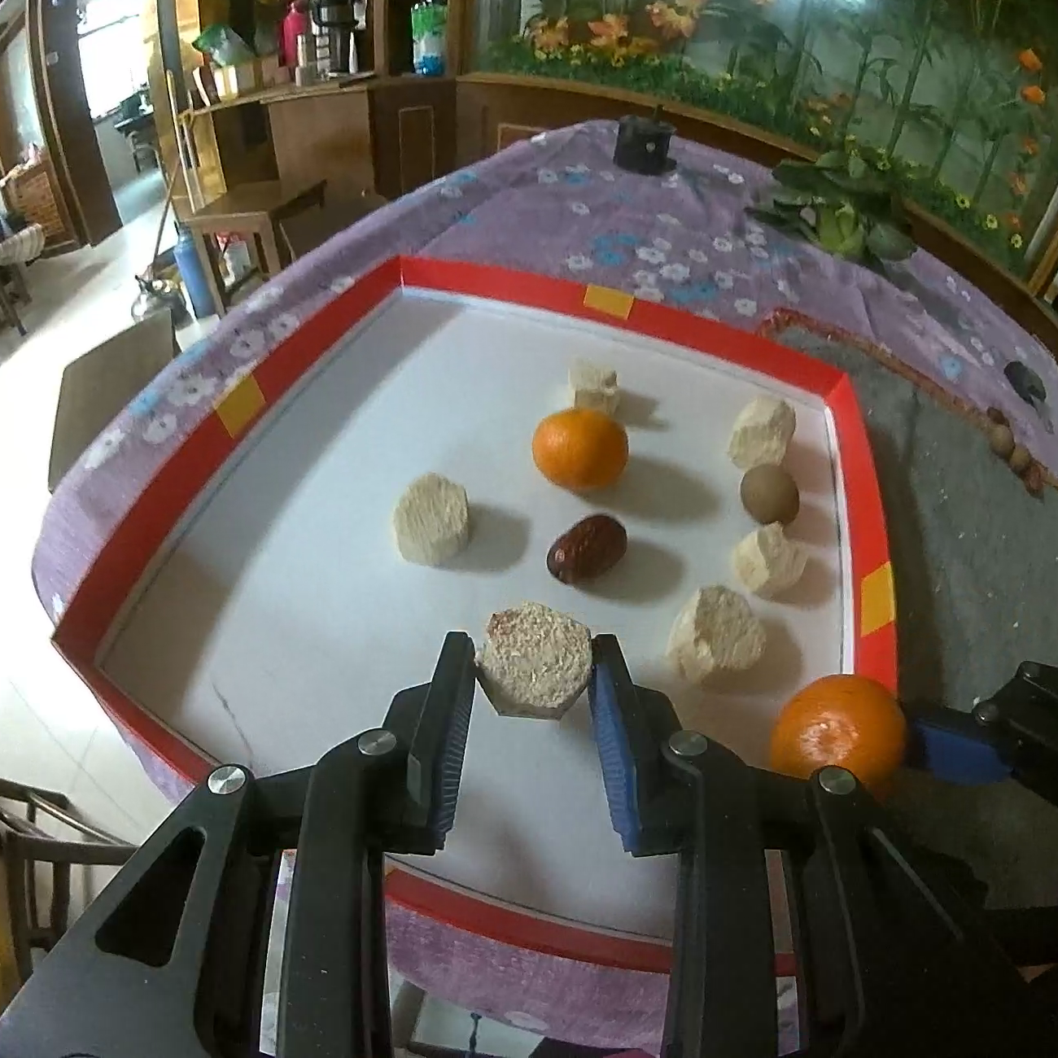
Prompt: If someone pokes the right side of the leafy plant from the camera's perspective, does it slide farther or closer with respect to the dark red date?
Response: Closer.

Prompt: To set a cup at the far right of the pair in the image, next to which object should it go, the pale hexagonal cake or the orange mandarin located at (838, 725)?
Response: The orange mandarin.

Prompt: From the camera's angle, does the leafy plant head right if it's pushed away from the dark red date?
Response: Yes.

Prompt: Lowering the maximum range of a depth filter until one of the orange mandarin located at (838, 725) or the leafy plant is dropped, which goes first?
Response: The leafy plant.

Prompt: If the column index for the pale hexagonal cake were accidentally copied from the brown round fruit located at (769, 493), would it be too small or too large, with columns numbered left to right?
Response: Too large.

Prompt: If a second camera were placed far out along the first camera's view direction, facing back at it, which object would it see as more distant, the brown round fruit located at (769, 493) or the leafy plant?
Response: The brown round fruit.

